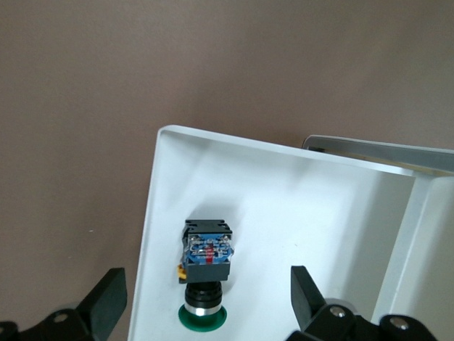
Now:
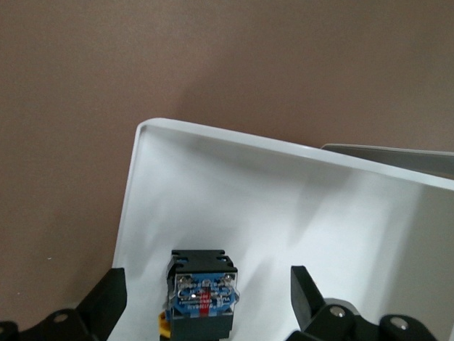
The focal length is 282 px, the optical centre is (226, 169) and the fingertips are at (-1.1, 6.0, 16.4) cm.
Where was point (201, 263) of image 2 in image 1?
[206, 228]
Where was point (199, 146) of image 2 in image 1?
[208, 145]
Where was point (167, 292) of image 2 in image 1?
[183, 248]
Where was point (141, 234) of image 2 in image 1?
[164, 210]
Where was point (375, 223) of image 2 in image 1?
[346, 197]
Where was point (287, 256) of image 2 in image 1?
[275, 220]
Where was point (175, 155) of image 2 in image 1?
[189, 152]
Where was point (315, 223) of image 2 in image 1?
[298, 197]
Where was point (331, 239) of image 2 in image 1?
[309, 209]
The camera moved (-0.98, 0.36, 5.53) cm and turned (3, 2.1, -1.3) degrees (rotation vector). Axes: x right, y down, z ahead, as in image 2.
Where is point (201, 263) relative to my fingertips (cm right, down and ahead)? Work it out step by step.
In image 1: (206, 228)
Lens distortion: small
Corrected for the turn = (206, 228) rotated by (-3, -2.1, 1.3) degrees = (194, 243)
Disparity in y = 243 - 263 = -20 px
Pixels from centre = 243 - 169 = 74 px
Depth = (focal length * move down - pixels from centre * move ahead) / disparity = (282 * 0.36 - 74 * 5.53) / (-20) = (101.52 - 409.22) / (-20) = -307.7 / (-20) = 15.4 cm
Right of the camera = (x - centre x) * depth / focal length = (201 - 226) * 15.4 / 282 = -1.4 cm
Down from the camera = (y - centre y) * depth / focal length = (263 - 169) * 15.4 / 282 = 5.1 cm
From the fingertips = (right, down, depth) - fingertips = (-1.4, 5.1, 15.4) - (-1.1, 6.0, 16.4) = (-0.3, -0.9, -1.0) cm
Would the fingertips close on that exact spot? yes
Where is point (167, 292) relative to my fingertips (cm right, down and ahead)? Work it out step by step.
In image 1: (183, 248)
Lens distortion: small
Corrected for the turn = (183, 248) rotated by (-3, -2.1, 1.3) degrees = (170, 264)
Disparity in y = 264 - 292 = -28 px
Pixels from centre = 264 - 169 = 95 px
Depth = (focal length * move down - pixels from centre * move ahead) / disparity = (282 * 0.36 - 95 * 5.53) / (-28) = (101.52 - 525.35) / (-28) = -423.83 / (-28) = 15.1 cm
Right of the camera = (x - centre x) * depth / focal length = (167 - 226) * 15.1 / 282 = -3.2 cm
Down from the camera = (y - centre y) * depth / focal length = (292 - 169) * 15.1 / 282 = 6.6 cm
From the fingertips = (right, down, depth) - fingertips = (-3.2, 6.6, 15.1) - (-1.1, 6.0, 16.4) = (-2.1, 0.6, -1.3) cm
Would the fingertips close on that exact spot? maybe
